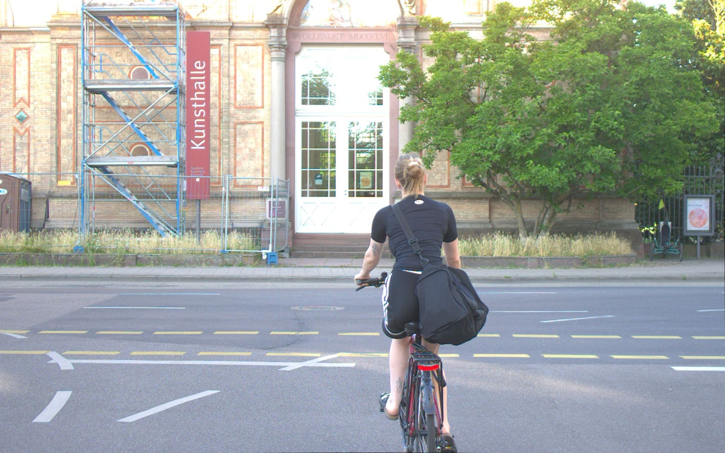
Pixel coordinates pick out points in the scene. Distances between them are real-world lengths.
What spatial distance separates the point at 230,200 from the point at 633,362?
79.3 feet

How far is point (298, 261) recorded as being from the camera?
32.8m

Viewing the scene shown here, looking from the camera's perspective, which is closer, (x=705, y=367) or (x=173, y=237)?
(x=705, y=367)

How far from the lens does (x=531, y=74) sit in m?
32.4

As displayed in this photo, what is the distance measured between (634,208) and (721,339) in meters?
21.2

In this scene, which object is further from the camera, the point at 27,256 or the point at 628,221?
the point at 628,221

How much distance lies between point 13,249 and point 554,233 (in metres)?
13.6

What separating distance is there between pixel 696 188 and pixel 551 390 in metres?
29.1

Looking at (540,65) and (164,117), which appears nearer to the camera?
(540,65)

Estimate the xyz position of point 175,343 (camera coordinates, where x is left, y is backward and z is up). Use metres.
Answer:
(2.06, -14.44, -1.35)

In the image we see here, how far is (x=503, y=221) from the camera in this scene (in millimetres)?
36013

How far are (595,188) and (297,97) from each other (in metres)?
8.66

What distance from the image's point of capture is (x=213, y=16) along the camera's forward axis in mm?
36027

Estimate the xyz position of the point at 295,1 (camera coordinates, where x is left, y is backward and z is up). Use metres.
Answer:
(1.77, -35.55, 6.03)

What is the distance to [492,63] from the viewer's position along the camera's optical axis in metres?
36.0

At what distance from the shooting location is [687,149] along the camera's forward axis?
108 feet

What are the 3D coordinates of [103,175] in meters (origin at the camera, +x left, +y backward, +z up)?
(7.18, -36.17, 1.29)

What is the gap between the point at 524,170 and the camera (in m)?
31.6

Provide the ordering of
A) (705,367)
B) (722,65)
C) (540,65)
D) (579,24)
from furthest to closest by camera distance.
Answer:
(722,65), (579,24), (540,65), (705,367)

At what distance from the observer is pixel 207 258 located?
1251 inches

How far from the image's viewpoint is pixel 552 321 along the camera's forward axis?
56.1 ft

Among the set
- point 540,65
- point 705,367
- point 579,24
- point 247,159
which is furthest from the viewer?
point 247,159

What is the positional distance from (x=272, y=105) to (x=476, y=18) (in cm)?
618
